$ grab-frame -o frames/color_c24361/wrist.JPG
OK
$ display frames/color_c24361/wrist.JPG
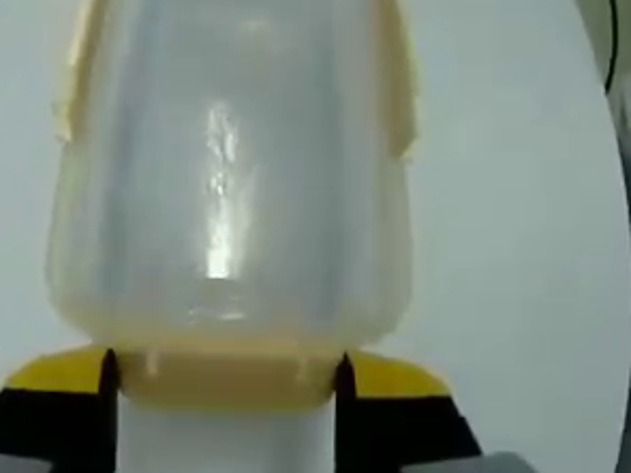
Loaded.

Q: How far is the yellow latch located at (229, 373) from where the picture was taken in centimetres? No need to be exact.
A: Approx. 12 cm
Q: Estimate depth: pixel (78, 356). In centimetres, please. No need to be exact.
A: Approx. 10 cm
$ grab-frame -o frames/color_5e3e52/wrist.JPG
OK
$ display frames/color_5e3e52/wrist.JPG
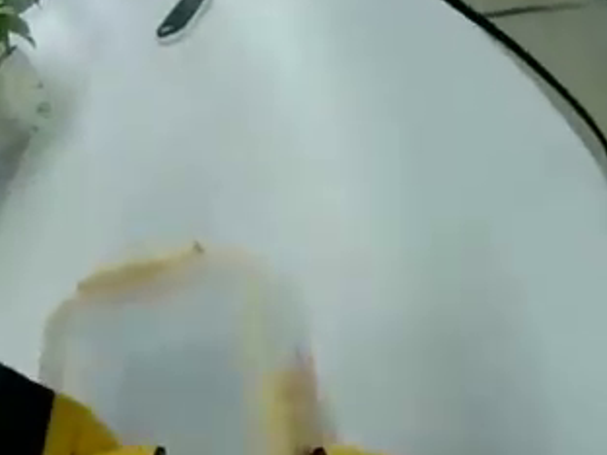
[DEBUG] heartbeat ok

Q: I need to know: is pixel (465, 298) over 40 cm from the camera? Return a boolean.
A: False
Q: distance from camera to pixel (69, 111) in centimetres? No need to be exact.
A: Approx. 44 cm
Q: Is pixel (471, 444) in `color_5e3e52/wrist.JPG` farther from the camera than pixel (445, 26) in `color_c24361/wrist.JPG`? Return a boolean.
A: False
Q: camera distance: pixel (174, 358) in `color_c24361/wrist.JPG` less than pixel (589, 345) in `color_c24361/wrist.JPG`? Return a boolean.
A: True
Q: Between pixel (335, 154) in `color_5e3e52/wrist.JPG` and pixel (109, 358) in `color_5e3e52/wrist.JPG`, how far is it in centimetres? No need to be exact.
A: Approx. 20 cm
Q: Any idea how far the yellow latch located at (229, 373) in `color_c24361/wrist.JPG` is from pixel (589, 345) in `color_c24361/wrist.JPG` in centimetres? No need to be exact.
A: Approx. 23 cm
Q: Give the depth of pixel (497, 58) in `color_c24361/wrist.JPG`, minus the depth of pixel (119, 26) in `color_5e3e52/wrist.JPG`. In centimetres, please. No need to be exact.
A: -32 cm
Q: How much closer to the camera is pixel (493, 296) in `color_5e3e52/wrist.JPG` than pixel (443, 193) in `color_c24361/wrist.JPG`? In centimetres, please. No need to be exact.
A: 4 cm
